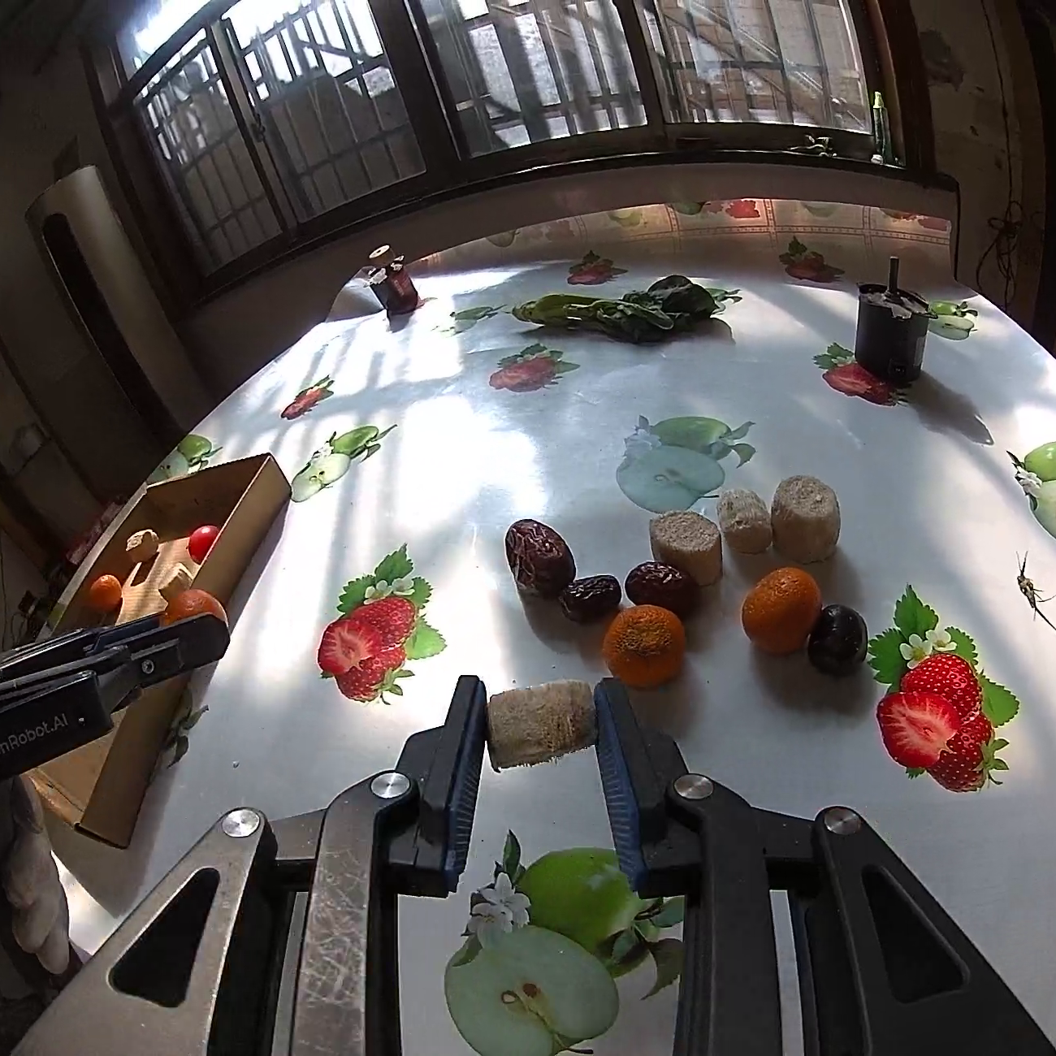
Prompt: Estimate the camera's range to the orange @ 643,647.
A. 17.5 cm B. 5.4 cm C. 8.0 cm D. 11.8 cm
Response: A

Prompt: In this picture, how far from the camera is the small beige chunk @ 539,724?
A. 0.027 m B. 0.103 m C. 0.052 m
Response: B

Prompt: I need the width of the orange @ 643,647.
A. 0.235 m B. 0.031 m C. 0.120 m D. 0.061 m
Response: B

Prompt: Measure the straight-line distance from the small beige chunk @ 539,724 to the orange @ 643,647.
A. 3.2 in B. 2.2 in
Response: A

